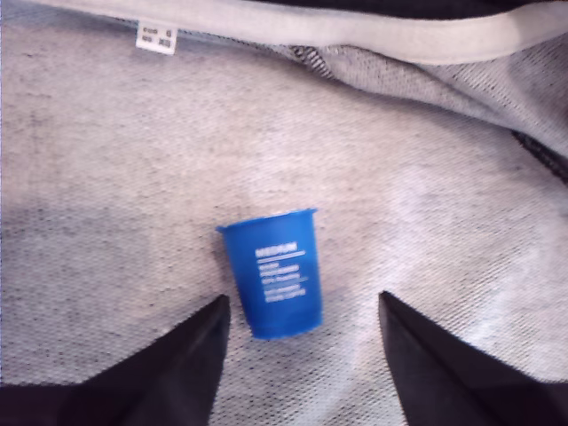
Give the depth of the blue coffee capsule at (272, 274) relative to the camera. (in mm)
around 117 millimetres

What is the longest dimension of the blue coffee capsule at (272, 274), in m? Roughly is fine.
around 0.04 metres

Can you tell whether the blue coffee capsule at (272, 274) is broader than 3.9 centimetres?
no

